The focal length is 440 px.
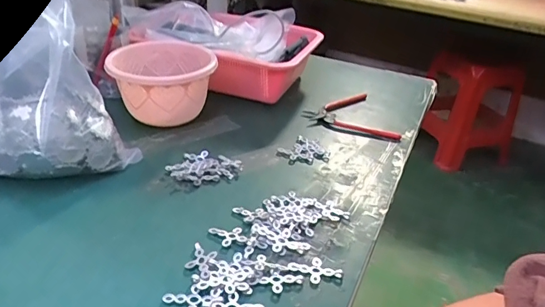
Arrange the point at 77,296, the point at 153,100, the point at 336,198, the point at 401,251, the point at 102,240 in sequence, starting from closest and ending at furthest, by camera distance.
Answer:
the point at 77,296, the point at 102,240, the point at 336,198, the point at 153,100, the point at 401,251

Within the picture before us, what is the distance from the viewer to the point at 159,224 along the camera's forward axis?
0.443m

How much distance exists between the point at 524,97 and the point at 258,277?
196.6 centimetres

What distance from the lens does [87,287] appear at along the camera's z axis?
37.0 cm

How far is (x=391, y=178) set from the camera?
21.53 inches

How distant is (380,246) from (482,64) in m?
0.838

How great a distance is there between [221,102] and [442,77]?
4.687ft

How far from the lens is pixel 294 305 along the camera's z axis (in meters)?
0.369

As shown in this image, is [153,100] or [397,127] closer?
[153,100]

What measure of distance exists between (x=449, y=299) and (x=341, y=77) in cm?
90.4

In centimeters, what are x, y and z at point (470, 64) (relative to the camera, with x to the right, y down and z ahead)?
(74.0, -33.1, 162.5)

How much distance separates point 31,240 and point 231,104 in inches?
14.06

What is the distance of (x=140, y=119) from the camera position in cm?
60.1

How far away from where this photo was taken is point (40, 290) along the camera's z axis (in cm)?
36.4

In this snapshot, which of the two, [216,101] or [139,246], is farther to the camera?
[216,101]

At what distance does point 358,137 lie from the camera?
623mm

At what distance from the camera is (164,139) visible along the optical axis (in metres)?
0.586

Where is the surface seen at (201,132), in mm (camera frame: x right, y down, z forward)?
(-99, -29, 607)

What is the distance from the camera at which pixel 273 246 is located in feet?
1.373

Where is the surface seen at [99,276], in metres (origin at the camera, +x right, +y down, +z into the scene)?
(-0.151, 0.107, 0.381)

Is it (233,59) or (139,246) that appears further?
(233,59)

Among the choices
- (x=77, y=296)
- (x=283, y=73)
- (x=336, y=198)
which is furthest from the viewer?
(x=283, y=73)

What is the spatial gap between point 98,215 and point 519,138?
84.83 inches
